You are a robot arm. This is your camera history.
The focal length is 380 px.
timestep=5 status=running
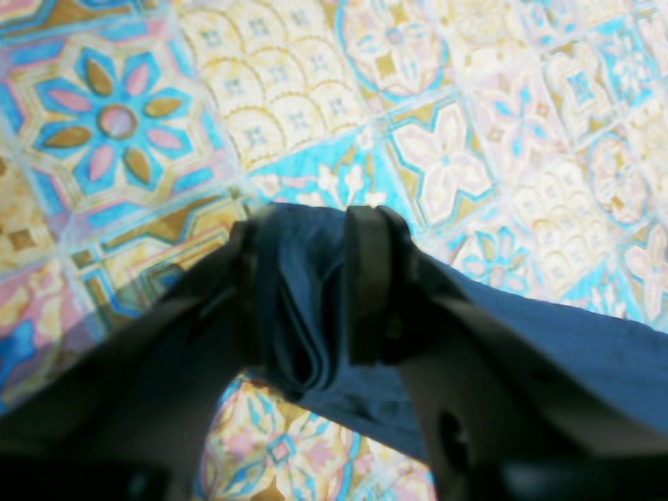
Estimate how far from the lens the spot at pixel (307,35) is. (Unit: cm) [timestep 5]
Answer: 22.6
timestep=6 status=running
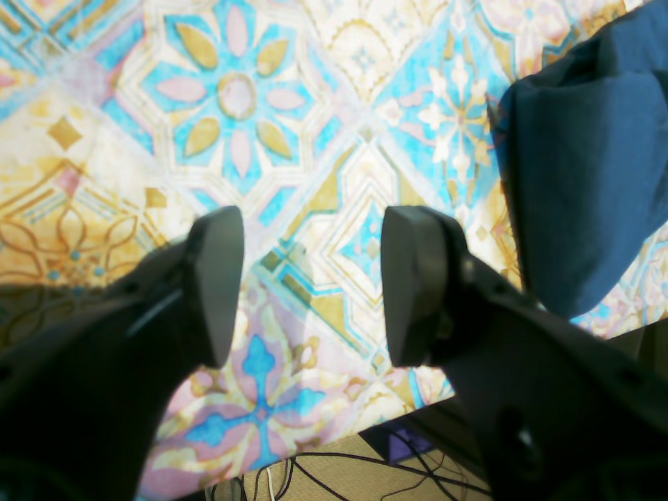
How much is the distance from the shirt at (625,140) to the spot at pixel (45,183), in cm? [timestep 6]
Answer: 26.8
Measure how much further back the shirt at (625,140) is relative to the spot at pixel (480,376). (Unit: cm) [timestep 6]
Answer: 12.4
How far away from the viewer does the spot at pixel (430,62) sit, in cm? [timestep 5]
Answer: 26.6
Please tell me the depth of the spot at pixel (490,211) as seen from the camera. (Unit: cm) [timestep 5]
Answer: 27.2
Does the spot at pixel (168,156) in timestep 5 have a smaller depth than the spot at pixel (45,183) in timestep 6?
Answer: nope
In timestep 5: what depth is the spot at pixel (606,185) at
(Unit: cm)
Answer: 33.5
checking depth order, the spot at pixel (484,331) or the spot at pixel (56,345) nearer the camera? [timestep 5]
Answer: spot at pixel (484,331)
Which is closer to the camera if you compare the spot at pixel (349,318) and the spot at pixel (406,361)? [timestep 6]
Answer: spot at pixel (406,361)
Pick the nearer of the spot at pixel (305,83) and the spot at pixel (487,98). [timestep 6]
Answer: spot at pixel (305,83)
